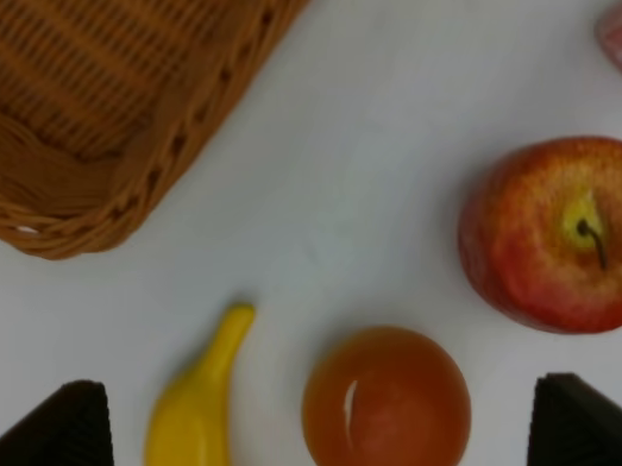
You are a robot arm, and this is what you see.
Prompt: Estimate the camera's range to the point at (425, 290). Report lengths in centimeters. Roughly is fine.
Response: Relative to the camera, the point at (425, 290) sits at a depth of 31cm.

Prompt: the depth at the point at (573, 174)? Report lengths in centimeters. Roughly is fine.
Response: The z-distance from the camera to the point at (573, 174) is 25cm.

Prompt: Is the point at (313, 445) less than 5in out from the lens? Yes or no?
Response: no

